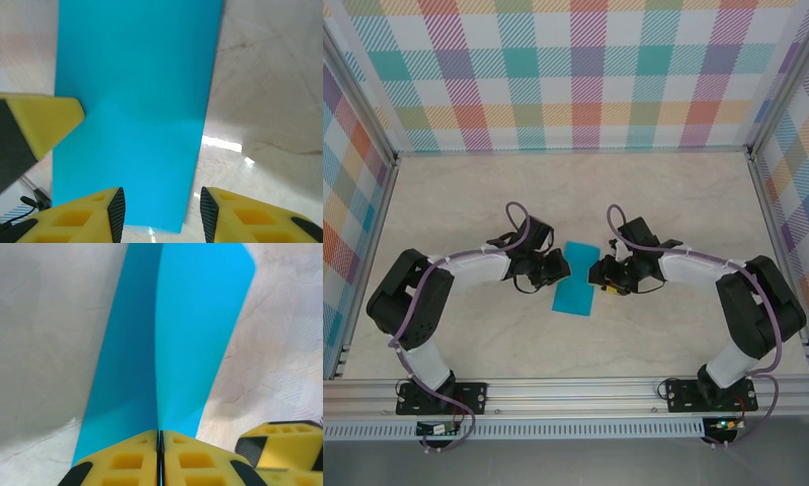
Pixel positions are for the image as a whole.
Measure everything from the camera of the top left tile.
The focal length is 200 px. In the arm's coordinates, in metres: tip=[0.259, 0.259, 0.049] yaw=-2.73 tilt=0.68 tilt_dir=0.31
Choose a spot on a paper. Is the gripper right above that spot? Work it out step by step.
Paper: pixel (136, 101)
Spot straight below the gripper: (202, 159)
Error right in the image ≈ -0.044 m
Error up in the image ≈ 0.031 m
Image right, in the arm's axes = (cos(yaw), sin(yaw)) = (cos(-2.73), sin(-2.73)) = (-0.916, -0.400)
Image up, in the arm's axes = (-sin(yaw), cos(yaw)) = (0.400, -0.916)
Move = error right · image right + error up · image up = -0.044 · (-0.916, -0.400) + 0.031 · (0.400, -0.916) = (0.053, -0.011) m
New position = tip + move = (0.259, 0.259) + (0.053, -0.011) = (0.312, 0.248) m
Length of the move = √(0.053² + (-0.011)²) = 0.054 m
Lined up (within 0.02 m)? 0.054 ≥ 0.02, so no
